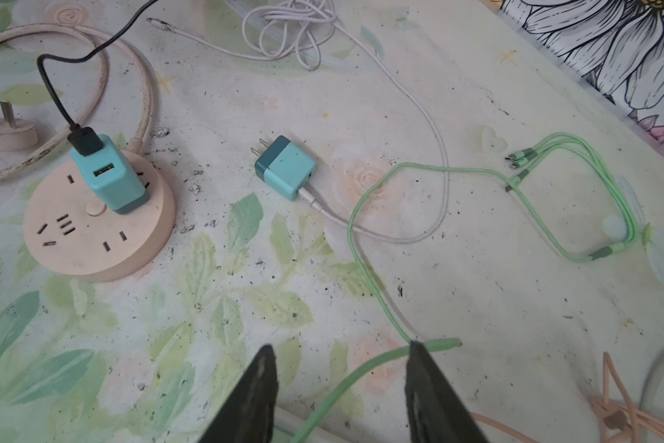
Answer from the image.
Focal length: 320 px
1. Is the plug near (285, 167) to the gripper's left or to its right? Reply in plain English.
For the plug near (285, 167), it's left.
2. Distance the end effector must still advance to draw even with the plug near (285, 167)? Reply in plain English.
Roughly 20.6 centimeters ahead of the tips.
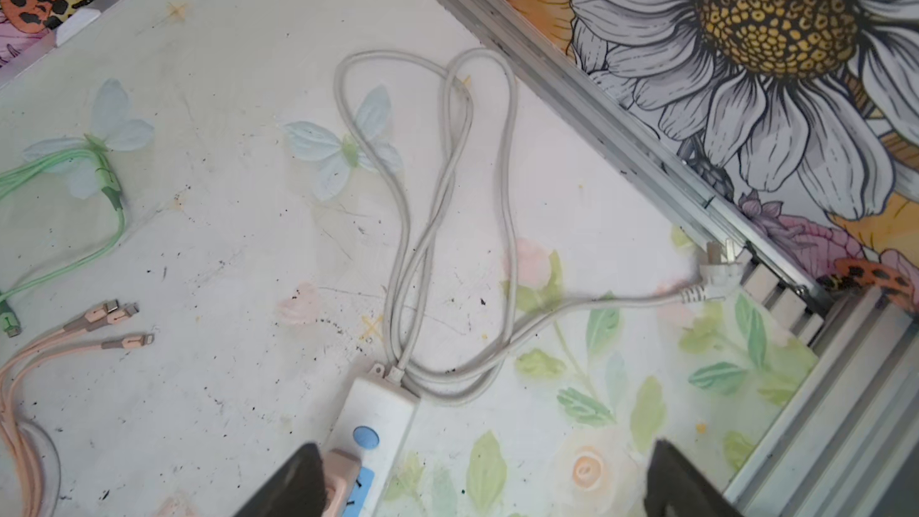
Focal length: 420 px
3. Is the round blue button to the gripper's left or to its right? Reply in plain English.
For the round blue button, it's left.
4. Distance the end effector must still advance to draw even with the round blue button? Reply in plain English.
Roughly 15.3 centimeters ahead of the tips.
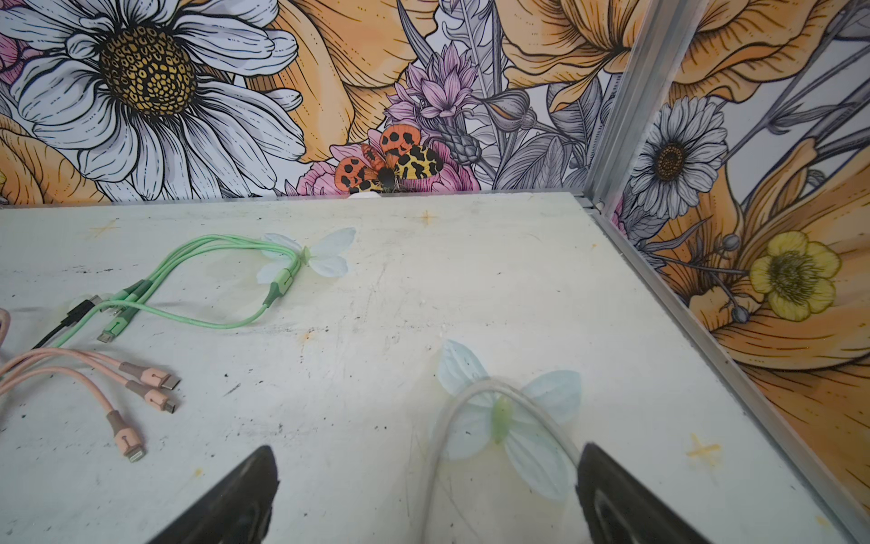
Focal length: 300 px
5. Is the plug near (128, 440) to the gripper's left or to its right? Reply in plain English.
For the plug near (128, 440), it's left.
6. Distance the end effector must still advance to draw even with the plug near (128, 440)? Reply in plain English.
Roughly 6.8 centimeters ahead of the tips.
